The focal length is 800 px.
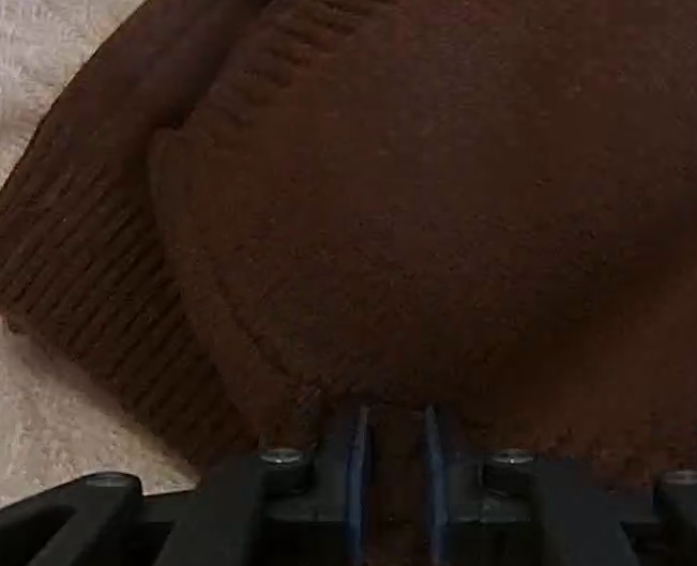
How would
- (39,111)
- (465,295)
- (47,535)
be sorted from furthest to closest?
1. (39,111)
2. (465,295)
3. (47,535)

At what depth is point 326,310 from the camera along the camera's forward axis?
0.18m

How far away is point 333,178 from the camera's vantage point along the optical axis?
0.626ft

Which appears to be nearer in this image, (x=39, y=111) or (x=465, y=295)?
(x=465, y=295)

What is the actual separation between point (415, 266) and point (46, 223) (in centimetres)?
9.3

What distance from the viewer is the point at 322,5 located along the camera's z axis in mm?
216

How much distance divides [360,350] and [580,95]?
8.5cm

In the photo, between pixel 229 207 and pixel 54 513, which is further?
pixel 229 207

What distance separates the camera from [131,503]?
96 mm

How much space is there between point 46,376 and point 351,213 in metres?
0.09

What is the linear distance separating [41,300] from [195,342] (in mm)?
42

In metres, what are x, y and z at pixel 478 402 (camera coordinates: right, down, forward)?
(0.027, 0.026, 0.167)

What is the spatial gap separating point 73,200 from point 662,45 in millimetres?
157

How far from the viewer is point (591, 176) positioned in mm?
182

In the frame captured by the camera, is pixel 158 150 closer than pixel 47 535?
No

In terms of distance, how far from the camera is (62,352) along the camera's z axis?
189mm

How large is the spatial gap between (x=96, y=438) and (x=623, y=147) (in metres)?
0.15

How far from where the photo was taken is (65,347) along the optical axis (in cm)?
18.8

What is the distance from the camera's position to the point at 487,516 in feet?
0.33

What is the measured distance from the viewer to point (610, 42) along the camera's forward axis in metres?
0.20

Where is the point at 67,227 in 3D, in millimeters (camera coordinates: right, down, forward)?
(-70, -13, 192)

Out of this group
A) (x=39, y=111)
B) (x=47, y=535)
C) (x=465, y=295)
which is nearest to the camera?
(x=47, y=535)

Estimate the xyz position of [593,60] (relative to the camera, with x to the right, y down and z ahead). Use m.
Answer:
(0.063, -0.057, 0.194)
